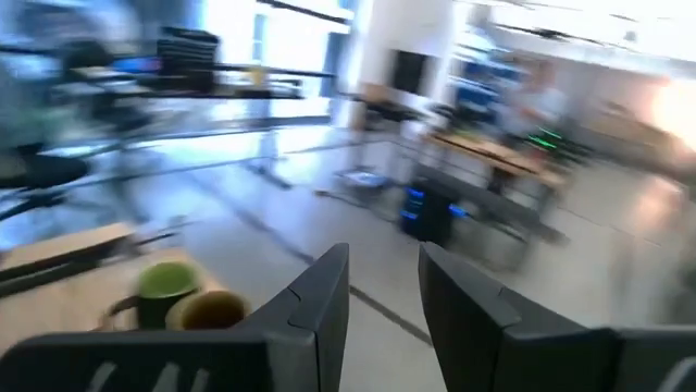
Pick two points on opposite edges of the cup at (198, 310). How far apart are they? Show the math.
Actual size ~ 11.4 cm
Edge pixels: (168, 312), (249, 308)
Apparent size = sqrt((249 - 168)**2 + (312 - 308)**2) = 81 px
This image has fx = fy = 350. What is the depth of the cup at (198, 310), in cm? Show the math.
Distance from the camera = focal length * actual size / apparent size = 350 * 11.4 / 81 = 49.3 cm
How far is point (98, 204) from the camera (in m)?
2.68
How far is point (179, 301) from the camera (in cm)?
51.1
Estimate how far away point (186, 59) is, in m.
2.41
